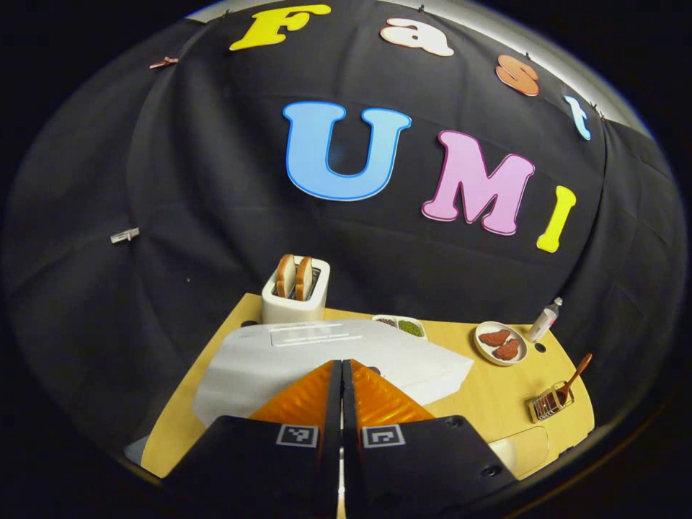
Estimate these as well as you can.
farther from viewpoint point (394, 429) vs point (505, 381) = point (505, 381)
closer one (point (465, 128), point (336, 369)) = point (336, 369)
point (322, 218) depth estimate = 22.8 in
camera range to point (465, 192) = 21.8 in
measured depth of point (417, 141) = 19.4 in
